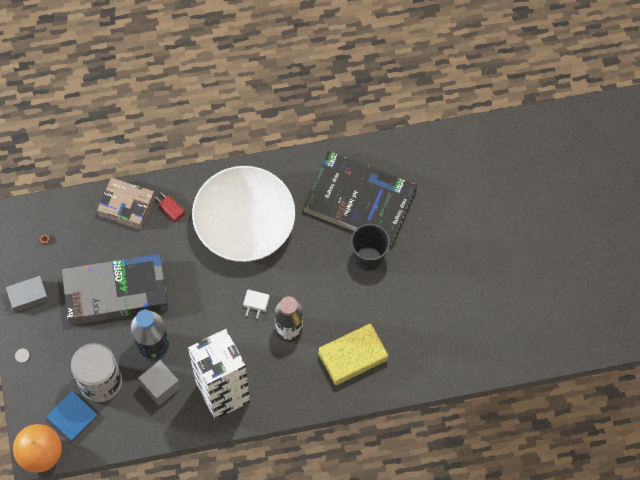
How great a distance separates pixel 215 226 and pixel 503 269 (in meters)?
0.522

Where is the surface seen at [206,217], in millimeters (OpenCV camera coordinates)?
(-204, -40, 2714)

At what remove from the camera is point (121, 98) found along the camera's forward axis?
383.5 cm

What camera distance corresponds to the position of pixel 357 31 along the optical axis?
391.4 cm

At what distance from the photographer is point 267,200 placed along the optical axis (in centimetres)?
273.6

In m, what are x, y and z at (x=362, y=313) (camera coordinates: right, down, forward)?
(0.075, 0.130, 2.671)

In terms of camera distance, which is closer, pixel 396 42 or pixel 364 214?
pixel 364 214

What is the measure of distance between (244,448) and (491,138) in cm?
109.2

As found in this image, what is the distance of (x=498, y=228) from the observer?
8.970ft

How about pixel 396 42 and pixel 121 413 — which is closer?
pixel 121 413

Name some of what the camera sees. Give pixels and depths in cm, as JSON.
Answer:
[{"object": "bottle", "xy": [289, 319], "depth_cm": 255.5}, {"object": "book", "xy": [358, 196], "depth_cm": 272.2}]

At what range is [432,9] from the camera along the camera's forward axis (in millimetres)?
3941

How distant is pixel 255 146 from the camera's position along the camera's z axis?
3790 mm

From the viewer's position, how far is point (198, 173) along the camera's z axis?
2767 mm

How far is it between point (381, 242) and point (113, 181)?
0.496 metres

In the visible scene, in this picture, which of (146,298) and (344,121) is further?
(344,121)

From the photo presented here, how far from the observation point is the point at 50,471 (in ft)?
8.403

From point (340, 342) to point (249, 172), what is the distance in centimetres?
35.7
